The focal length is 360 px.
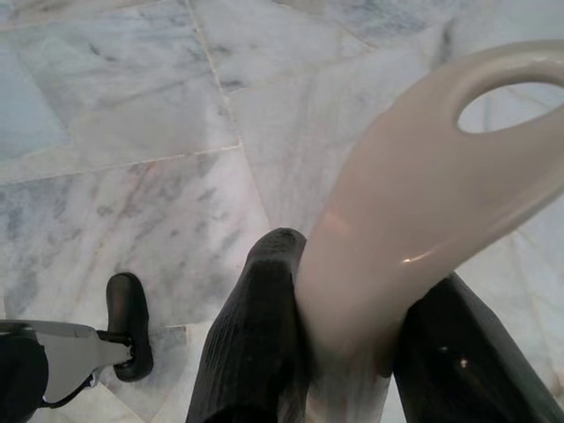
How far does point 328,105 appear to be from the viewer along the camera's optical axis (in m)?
0.69

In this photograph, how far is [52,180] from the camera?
0.71m

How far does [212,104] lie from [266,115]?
10.8 cm

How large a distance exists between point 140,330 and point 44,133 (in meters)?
0.44

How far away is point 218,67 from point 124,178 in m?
0.28

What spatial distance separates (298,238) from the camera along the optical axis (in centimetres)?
8.0

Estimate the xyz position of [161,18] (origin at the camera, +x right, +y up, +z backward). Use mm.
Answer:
(-239, 381, -714)

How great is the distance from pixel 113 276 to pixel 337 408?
687 millimetres

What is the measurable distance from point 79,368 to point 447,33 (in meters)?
0.84

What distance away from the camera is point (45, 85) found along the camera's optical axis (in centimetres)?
72.2

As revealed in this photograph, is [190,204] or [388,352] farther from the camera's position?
[190,204]

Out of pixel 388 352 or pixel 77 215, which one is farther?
pixel 77 215

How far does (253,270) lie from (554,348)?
837mm

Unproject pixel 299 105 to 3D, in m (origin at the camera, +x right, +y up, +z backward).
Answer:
(0.036, 0.199, -0.691)

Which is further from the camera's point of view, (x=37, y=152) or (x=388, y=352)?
(x=37, y=152)

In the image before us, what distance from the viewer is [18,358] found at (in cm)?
34.1

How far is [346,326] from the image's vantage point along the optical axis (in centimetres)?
6.2

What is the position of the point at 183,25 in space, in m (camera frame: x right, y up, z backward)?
(-0.194, 0.367, -0.711)

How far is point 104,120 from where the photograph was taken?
27.85 inches

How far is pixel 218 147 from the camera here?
0.69m

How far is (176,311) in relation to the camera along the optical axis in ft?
2.21
